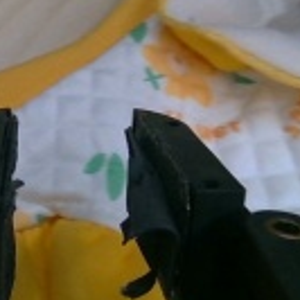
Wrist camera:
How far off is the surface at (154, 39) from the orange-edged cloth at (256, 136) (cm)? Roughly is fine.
5 cm
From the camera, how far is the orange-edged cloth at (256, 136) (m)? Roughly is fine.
0.17 m
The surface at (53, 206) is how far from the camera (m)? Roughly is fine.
0.14 m
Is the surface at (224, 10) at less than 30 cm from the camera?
yep
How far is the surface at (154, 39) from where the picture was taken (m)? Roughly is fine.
0.17 m
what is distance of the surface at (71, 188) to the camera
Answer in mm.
137 mm
